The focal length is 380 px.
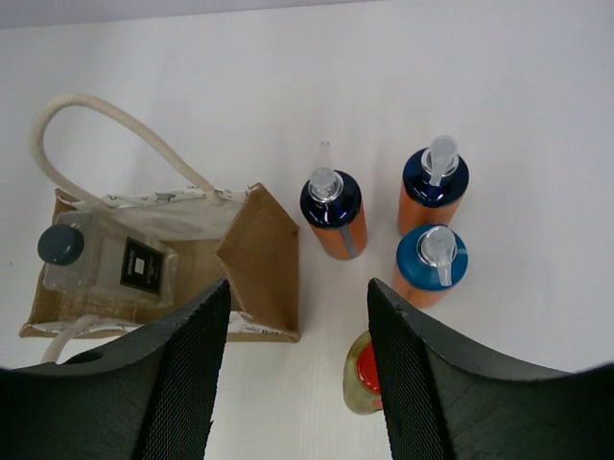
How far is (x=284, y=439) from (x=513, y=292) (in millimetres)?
295

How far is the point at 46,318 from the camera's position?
0.339 meters

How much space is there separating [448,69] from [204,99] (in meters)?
0.353

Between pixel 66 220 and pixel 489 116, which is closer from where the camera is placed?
pixel 66 220

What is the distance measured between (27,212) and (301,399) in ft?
1.621

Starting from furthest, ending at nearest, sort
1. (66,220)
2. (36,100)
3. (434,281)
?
(36,100)
(66,220)
(434,281)

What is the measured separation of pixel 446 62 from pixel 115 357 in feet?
1.818

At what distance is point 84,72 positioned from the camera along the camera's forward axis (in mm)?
636

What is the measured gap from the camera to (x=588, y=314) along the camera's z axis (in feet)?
1.261

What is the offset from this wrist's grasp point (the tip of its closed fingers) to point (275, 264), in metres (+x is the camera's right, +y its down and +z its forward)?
(-0.031, 0.015, 0.268)

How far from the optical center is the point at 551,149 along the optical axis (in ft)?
1.459

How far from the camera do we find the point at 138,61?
619 mm

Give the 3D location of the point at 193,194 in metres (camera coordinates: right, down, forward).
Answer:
(-0.103, -0.036, 0.341)

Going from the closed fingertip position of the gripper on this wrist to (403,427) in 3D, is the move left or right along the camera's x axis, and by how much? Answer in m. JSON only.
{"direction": "right", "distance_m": 0.028}

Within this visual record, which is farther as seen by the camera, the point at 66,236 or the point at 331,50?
the point at 331,50

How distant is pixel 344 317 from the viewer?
1.412 feet

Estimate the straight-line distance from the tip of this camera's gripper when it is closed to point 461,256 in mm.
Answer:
188

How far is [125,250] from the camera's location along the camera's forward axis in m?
0.381

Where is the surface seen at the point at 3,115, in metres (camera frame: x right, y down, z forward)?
(-0.523, -0.203, 0.640)

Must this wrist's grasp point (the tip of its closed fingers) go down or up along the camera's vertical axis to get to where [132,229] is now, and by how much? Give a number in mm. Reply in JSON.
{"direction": "up", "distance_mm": 24}

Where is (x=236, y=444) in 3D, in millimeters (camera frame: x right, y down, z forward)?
(-78, 233, 410)

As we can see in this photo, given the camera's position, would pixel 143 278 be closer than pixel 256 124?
Yes

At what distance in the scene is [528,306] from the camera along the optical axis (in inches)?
15.66

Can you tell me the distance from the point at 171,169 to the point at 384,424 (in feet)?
1.403

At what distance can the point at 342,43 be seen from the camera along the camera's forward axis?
0.552 meters

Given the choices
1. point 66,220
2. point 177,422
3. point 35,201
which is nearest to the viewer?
point 177,422

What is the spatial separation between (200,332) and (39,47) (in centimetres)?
81.9
